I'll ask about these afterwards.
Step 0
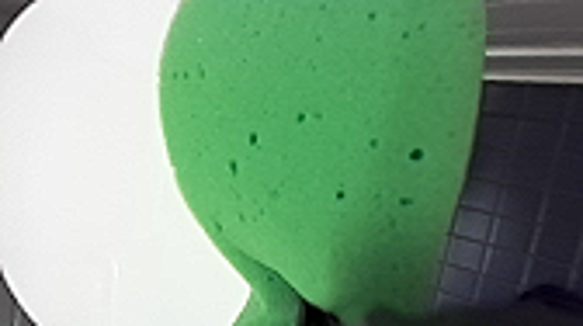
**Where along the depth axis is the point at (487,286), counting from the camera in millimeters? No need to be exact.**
Somewhere near 489 millimeters.

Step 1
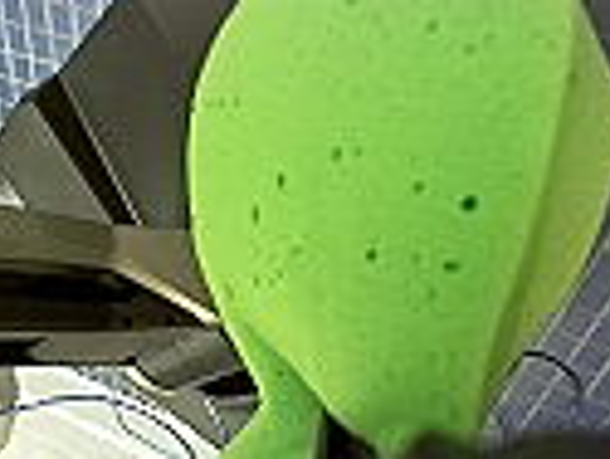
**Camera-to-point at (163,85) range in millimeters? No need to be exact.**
Depth: 430 millimeters.

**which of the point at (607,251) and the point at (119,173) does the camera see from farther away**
The point at (607,251) sits farther back.

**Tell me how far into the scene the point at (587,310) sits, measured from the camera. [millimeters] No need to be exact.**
About 666 millimeters.

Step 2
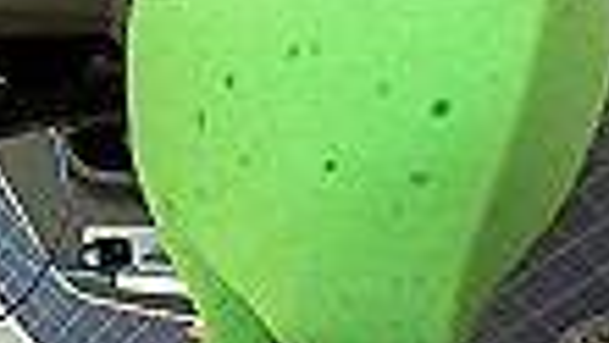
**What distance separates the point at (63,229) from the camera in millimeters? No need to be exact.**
Somewhere near 475 millimeters.

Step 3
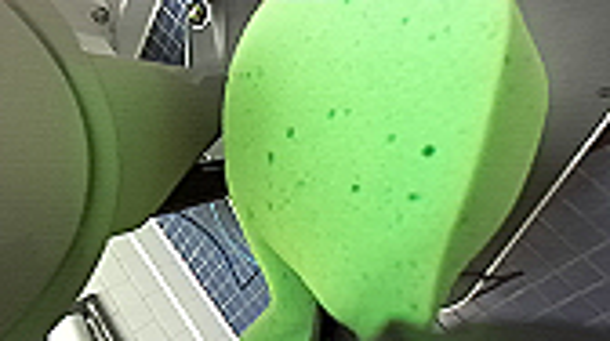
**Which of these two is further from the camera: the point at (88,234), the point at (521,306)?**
That would be the point at (521,306).

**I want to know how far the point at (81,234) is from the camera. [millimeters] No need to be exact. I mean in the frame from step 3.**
The point at (81,234) sits about 92 millimeters away.

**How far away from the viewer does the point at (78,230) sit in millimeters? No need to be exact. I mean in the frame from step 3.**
About 91 millimeters from the camera.

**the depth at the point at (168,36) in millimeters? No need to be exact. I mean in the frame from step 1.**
Close to 369 millimeters.

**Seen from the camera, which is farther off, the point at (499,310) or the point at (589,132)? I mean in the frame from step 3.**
The point at (499,310), it's more distant.

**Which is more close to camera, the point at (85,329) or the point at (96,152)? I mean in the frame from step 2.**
The point at (96,152) is closer to the camera.

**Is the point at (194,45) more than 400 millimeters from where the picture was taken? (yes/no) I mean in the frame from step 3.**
yes

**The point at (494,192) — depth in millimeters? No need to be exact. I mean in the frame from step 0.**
About 483 millimeters from the camera.

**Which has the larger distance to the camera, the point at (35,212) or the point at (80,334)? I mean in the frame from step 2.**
That's the point at (80,334).

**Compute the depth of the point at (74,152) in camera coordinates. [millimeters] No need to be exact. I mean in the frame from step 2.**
Maybe 426 millimeters.

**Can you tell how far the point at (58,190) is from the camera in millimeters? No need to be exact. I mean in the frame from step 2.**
I'd say 469 millimeters.

